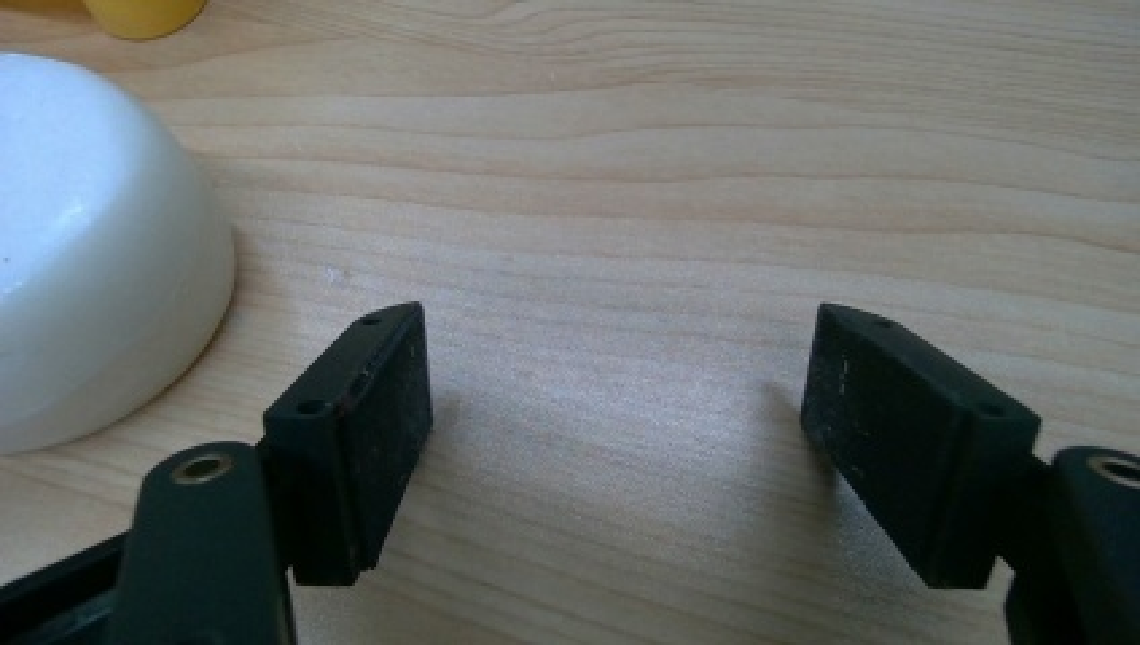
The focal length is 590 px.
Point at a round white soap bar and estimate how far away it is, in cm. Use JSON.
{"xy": [116, 243], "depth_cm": 8.6}
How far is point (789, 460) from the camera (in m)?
0.10
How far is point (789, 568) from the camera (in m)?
0.09
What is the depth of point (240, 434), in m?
0.10
